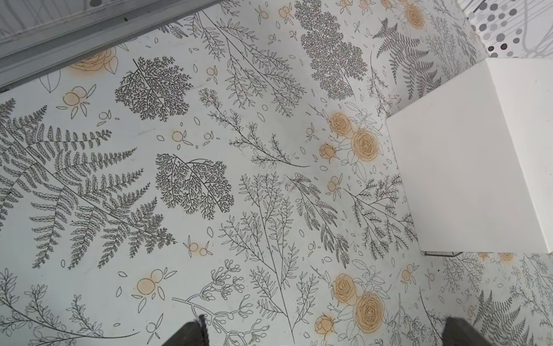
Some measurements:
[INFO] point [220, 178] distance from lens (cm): 28.4
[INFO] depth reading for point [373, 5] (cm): 39.2
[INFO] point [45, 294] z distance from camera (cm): 23.4
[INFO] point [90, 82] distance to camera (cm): 26.9
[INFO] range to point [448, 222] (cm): 29.1
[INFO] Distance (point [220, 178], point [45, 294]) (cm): 14.5
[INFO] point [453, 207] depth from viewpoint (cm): 28.2
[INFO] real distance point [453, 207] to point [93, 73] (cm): 36.5
